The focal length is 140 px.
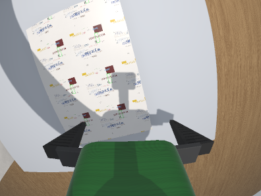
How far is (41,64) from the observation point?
207 millimetres

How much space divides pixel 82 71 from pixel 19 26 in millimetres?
165

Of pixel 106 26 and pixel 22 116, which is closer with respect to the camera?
pixel 106 26

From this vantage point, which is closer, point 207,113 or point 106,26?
point 106,26

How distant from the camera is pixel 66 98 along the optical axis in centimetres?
23.3

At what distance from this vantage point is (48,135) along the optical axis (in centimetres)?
27.6

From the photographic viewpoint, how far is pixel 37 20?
7.21 inches

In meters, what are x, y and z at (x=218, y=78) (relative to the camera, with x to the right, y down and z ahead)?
(0.665, -0.147, 0.909)

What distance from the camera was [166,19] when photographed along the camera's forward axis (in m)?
0.196

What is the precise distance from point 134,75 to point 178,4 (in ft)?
0.465

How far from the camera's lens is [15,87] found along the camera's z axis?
229 mm

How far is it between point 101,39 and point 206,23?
18.1 centimetres

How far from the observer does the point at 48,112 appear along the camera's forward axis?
253 millimetres

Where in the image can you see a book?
[91, 69]

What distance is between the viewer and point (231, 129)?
111.7 centimetres

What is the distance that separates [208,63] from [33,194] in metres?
2.832

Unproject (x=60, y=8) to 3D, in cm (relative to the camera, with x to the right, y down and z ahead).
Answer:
(-11.8, -14.9, 18.0)
